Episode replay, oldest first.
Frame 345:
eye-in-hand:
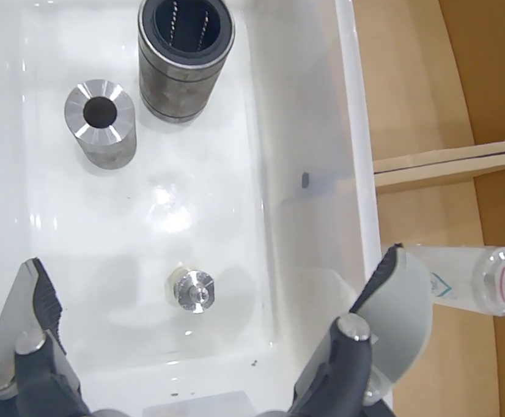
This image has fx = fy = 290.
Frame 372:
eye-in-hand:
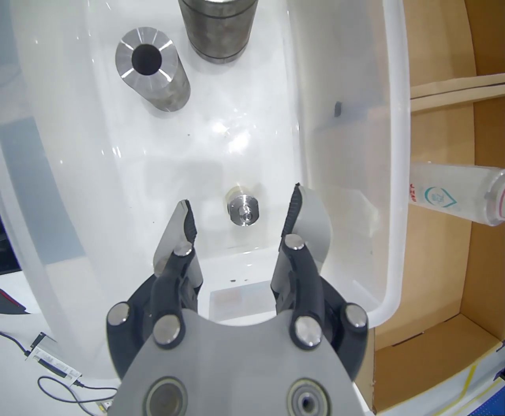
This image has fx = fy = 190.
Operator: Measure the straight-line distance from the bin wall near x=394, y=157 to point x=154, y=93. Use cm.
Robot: That's roughly 14.6 centimetres.
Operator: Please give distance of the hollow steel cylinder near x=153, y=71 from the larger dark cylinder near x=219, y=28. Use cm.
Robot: Estimated: 4.9 centimetres.
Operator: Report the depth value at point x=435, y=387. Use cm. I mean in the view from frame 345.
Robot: 26.9 centimetres.
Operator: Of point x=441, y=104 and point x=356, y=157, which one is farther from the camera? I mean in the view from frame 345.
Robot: That would be point x=441, y=104.
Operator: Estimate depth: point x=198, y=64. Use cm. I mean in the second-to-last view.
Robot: 15.8 centimetres, roughly.
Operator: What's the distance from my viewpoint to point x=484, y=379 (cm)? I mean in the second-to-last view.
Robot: It's roughly 29.1 centimetres from the lens.
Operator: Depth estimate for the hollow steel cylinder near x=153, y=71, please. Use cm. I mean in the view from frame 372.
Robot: The hollow steel cylinder near x=153, y=71 sits about 11.6 centimetres away.
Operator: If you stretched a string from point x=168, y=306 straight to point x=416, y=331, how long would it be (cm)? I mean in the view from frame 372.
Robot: They're about 37.6 centimetres apart.
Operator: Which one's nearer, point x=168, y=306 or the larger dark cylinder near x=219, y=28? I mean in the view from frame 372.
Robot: Point x=168, y=306 sits closer.
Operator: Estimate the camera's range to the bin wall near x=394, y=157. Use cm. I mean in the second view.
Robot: About 9.3 centimetres from the camera.
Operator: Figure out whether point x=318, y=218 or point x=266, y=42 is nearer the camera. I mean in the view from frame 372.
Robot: Point x=318, y=218.
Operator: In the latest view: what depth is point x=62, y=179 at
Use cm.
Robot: Roughly 16.5 centimetres from the viewpoint.
